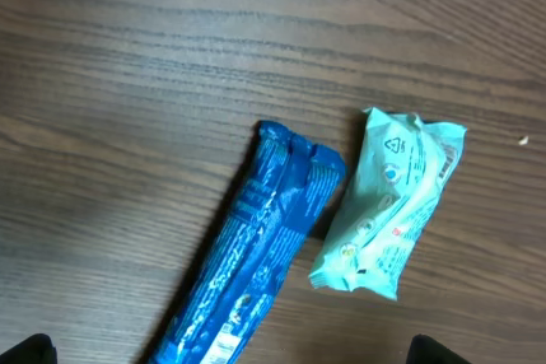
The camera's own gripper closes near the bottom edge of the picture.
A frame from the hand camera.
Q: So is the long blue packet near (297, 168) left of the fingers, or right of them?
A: right
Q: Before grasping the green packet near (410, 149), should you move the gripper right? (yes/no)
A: yes
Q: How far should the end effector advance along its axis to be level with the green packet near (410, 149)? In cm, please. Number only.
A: 16.5
